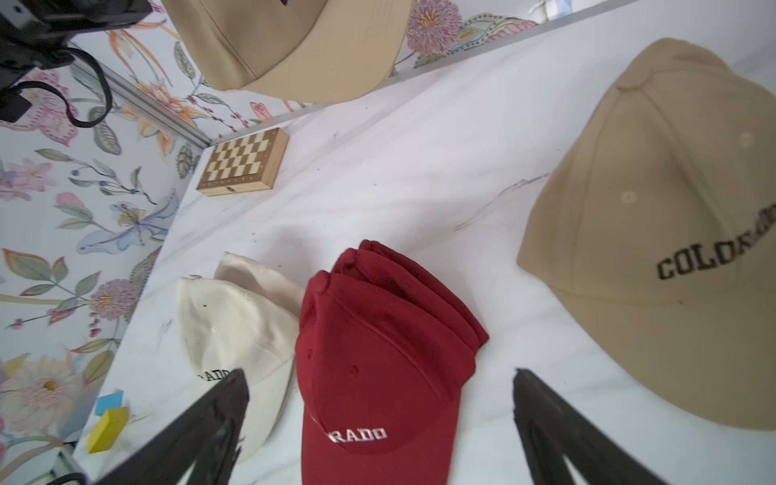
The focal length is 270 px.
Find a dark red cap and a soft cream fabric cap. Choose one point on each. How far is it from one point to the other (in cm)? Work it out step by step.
Dark red cap: pixel (384, 361), depth ≈ 20.3 cm
Soft cream fabric cap: pixel (650, 243), depth ≈ 19.1 cm
Gap in the image plane ≈ 20.6 cm
Depth gap = 20.3 - 19.1 = 1.2 cm
Total distance = √(gap in the image plane² + depth gap²) = √(20.6² + 1.2²) = 20.6 cm
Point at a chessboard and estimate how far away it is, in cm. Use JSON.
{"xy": [243, 164], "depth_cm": 56.8}
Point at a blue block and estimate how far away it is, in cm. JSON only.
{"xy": [109, 401], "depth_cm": 53.2}
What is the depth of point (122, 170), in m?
0.68
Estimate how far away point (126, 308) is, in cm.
68.3
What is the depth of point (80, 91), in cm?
61.5
